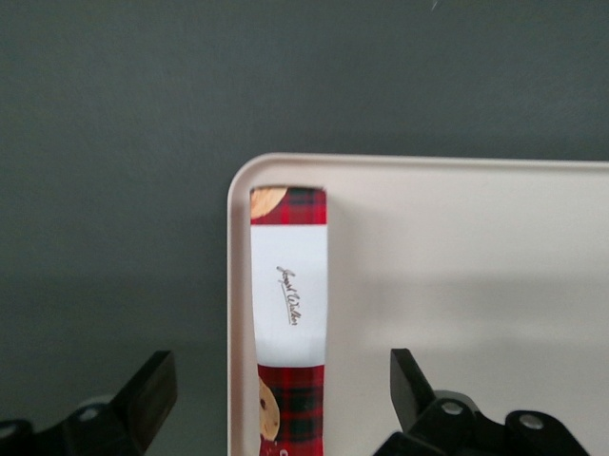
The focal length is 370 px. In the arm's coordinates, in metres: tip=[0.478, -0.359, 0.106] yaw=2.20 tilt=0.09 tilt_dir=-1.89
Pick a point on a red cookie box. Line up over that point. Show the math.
Red cookie box: pixel (290, 323)
Spot straight below the gripper: (284, 336)
Gap right in the picture ≈ 0.003 m
Gap up in the picture ≈ 0.006 m
Picture right, in the arm's axes = (cos(yaw), sin(yaw)) = (cos(2.20), sin(2.20)) = (-0.589, 0.808)
Picture up, in the arm's axes = (-sin(yaw), cos(yaw)) = (-0.808, -0.589)
Move = gap right × picture right + gap up × picture up = 0.003 × (-0.589, 0.808) + 0.006 × (-0.808, -0.589) = (-0.007, -0.001) m
New position = tip + move = (0.478, -0.359) + (-0.007, -0.001) = (0.471, -0.360) m
Length of the move = √((-0.007)² + (-0.001)²) = 0.007 m
Lined up before moving (within 0.02 m)? 0.007 < 0.02, so yes
